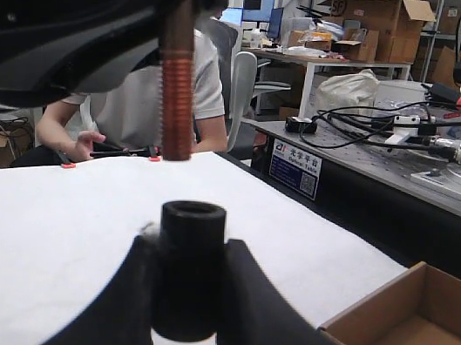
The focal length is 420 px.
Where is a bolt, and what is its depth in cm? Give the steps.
Position in the image: (178, 99)
Opposite edges: (177, 160), (178, 7)
Apparent span = √((178 - 177)² + (160 - 7)²) = 153 px
Actual span ≈ 3.9 cm
Distance from the camera = focal length × actual span / apparent span = 420 × 3.9 / 153 = 10.7 cm
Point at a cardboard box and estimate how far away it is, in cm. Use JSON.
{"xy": [391, 333], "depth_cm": 34.2}
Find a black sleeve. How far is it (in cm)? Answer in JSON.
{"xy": [188, 265], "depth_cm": 10.7}
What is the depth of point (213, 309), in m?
0.11
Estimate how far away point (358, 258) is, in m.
0.45
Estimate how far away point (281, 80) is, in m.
3.33
